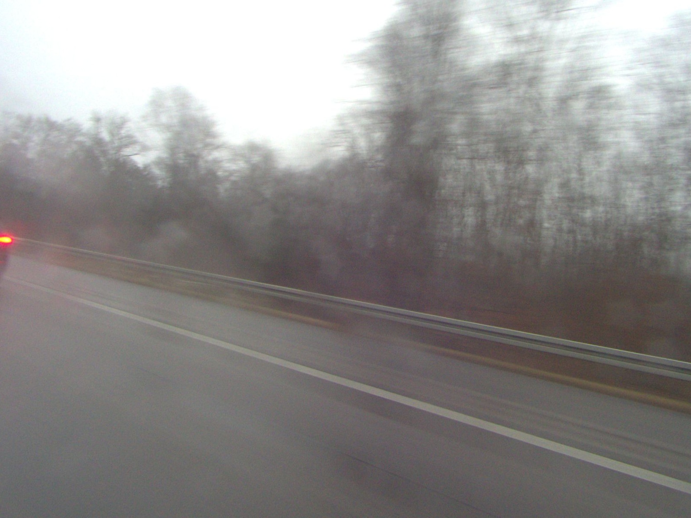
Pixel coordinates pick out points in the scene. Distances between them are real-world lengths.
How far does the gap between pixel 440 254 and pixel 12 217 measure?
19.1m

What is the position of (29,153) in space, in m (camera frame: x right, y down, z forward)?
(-6.39, -2.05, 9.00)

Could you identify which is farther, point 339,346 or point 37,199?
point 37,199

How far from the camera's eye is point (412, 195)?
2493 cm

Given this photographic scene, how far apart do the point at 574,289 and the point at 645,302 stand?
2856mm

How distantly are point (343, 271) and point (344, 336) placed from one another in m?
18.0

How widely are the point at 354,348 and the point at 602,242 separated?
2549 cm

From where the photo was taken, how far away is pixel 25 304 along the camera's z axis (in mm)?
9008

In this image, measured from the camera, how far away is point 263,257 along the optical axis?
28.2 meters

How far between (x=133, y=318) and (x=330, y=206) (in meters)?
19.0

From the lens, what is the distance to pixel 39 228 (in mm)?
7687

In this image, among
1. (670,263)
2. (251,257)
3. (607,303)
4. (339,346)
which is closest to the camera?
(339,346)

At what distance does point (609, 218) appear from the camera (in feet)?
88.3

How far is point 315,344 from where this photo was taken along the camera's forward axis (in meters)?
8.27

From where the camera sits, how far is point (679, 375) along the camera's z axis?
7.05m

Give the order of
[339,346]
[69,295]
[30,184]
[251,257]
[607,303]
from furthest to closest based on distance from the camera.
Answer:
[251,257], [607,303], [69,295], [30,184], [339,346]

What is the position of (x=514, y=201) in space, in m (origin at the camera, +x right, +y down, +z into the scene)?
(9.07, -2.98, 22.59)

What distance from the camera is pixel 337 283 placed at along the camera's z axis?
27355 mm

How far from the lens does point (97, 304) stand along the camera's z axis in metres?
9.60

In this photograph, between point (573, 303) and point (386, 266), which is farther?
point (386, 266)

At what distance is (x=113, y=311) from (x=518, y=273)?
22776mm

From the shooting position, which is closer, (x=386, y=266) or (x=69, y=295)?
(x=69, y=295)

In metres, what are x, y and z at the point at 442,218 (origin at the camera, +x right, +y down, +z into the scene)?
(5.68, -2.30, 24.92)
